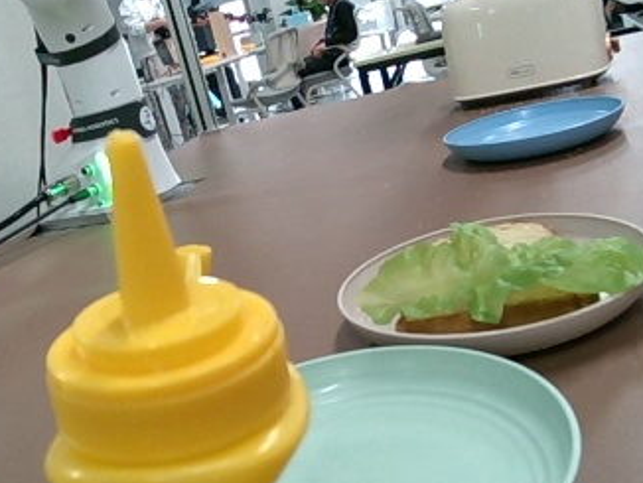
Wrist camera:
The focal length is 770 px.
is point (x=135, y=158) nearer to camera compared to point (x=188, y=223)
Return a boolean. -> true
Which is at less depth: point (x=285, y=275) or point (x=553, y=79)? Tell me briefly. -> For point (x=285, y=275) versus point (x=553, y=79), closer to the camera is point (x=285, y=275).
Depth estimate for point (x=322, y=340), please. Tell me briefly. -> Point (x=322, y=340) lies at roughly 51.3 centimetres from the camera.
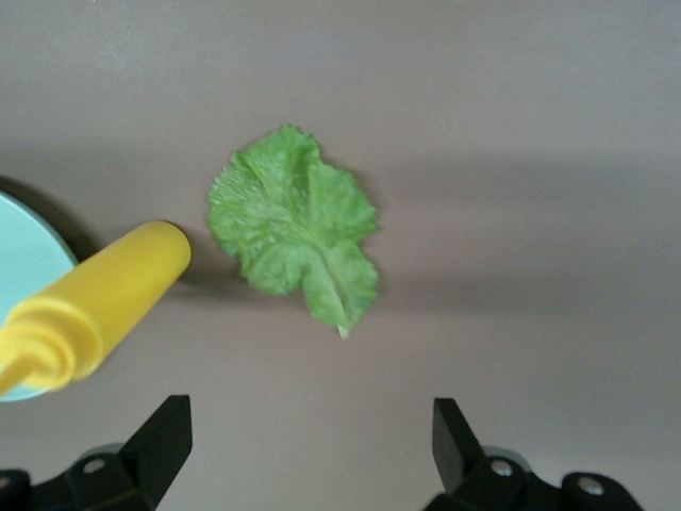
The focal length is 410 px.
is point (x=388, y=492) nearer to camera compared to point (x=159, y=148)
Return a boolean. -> false
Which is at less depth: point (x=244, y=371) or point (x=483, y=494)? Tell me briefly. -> For point (x=244, y=371) versus point (x=483, y=494), closer to the camera is point (x=483, y=494).
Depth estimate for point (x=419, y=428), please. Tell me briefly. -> Point (x=419, y=428) lies at roughly 38.8 centimetres from the camera.
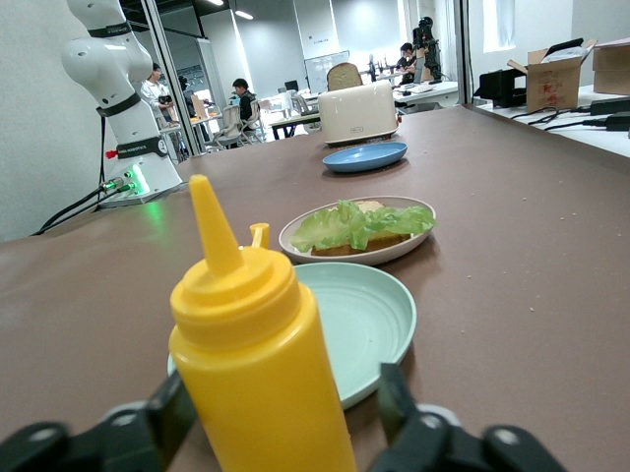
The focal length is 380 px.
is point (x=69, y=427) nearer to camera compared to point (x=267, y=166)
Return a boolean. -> true
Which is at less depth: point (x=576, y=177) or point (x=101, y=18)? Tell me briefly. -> For point (x=576, y=177) versus point (x=101, y=18), closer to the camera is point (x=576, y=177).
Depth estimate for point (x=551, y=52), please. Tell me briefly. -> Point (x=551, y=52) lies at roughly 109.7 centimetres from the camera.
